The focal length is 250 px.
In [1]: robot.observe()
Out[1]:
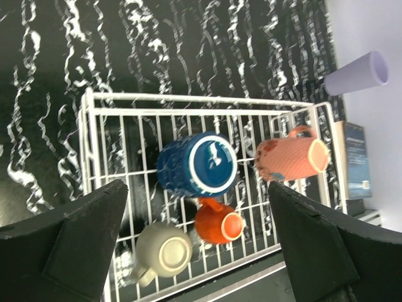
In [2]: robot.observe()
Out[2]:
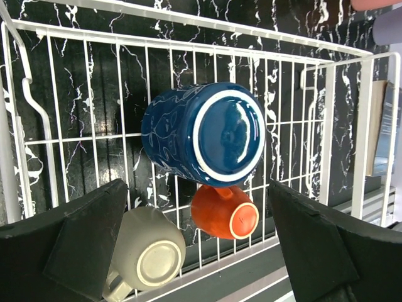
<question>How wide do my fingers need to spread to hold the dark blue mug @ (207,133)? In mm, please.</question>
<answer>74</answer>
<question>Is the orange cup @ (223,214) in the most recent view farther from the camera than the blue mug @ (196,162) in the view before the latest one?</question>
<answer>nope</answer>
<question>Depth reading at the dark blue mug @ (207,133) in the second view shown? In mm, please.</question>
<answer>177</answer>
